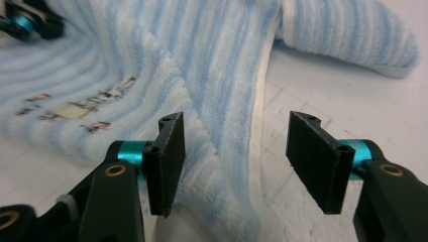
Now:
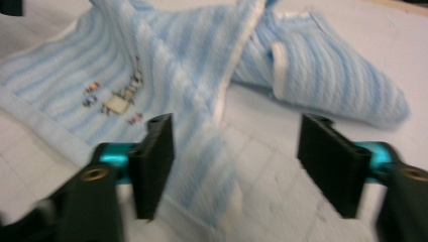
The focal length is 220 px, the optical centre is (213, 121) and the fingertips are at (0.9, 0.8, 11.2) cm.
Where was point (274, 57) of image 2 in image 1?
[283, 9]
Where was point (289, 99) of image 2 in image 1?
[298, 47]
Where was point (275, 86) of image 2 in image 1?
[284, 35]
